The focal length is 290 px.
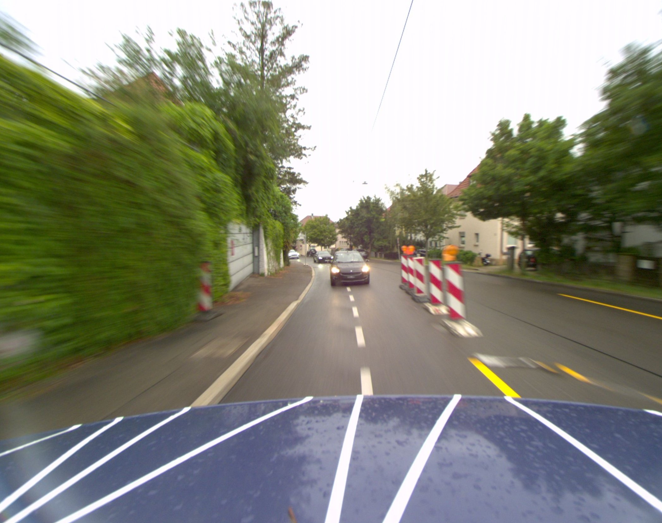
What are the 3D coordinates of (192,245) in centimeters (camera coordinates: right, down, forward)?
(-249, -30, 559)

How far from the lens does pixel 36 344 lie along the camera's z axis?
3.79 meters

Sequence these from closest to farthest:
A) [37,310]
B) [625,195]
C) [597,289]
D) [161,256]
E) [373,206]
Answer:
1. [37,310]
2. [161,256]
3. [625,195]
4. [597,289]
5. [373,206]

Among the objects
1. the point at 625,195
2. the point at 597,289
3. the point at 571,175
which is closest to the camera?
the point at 625,195

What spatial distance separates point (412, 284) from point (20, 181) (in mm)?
8424

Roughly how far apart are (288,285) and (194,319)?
6.63m

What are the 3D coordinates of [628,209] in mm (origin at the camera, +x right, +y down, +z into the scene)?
(8880, -1552, 7614)

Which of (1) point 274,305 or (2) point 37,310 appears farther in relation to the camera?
(1) point 274,305

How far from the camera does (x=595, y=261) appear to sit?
46.8 feet

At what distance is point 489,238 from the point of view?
2438 centimetres

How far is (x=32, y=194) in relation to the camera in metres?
3.62

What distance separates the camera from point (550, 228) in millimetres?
13072

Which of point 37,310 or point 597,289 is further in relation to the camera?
point 597,289

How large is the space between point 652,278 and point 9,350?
58.4 feet

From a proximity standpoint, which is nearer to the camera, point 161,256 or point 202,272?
point 161,256

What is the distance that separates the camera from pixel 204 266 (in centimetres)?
610

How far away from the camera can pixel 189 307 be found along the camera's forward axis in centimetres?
595

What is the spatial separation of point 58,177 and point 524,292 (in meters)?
11.8

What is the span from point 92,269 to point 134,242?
613mm

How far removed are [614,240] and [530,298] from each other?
7.98 m

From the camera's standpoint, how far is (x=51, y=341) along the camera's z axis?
3826 millimetres

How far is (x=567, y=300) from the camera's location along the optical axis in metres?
7.80

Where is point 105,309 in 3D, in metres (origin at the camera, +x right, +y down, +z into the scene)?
(-2.99, 0.63, 4.26)
